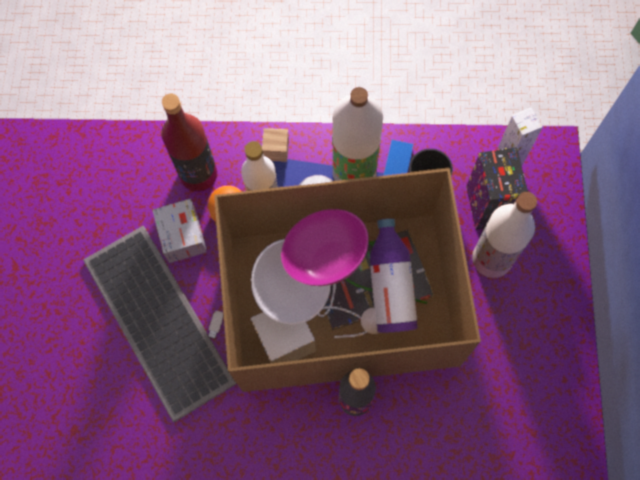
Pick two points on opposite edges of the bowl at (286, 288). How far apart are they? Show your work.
Physical size ≈ 13.8 cm
Opposite edges: (258, 259), (313, 315)
Size in pixels = √((313 - 258)² + (315 - 259)²) = 78 px
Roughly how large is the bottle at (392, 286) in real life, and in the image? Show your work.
Physical size ≈ 19.3 cm
Opposite edges: (385, 219), (397, 330)
Size in pixels = √((397 - 385)² + (330 - 219)²) = 112 px
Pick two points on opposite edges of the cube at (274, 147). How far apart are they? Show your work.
Physical size ≈ 6.1 cm
Opposite edges: (274, 160), (276, 129)
Size in pixels = √((276 - 274)² + (160 - 129)²) = 31 px
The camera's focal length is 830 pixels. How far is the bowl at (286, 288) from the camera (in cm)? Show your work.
Depth = focal length · physical size / size in pixels = 830 · 13.8 / 78 = 146.8 cm
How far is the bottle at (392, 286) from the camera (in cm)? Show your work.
Depth = focal length · physical size / size in pixels = 830 · 19.3 / 112 = 143.0 cm
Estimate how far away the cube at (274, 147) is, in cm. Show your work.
Depth = focal length · physical size / size in pixels = 830 · 6.1 / 31 = 163.3 cm
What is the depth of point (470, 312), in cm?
134.8
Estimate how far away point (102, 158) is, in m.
1.67
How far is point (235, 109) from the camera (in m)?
2.45
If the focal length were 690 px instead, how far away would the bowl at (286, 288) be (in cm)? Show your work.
Depth = focal length · physical size / size in pixels = 690 · 13.8 / 78 = 122.1 cm
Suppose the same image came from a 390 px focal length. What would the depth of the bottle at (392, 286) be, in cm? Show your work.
Depth = focal length · physical size / size in pixels = 390 · 19.3 / 112 = 67.2 cm
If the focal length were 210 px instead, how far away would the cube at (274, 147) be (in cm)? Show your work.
Depth = focal length · physical size / size in pixels = 210 · 6.1 / 31 = 41.3 cm
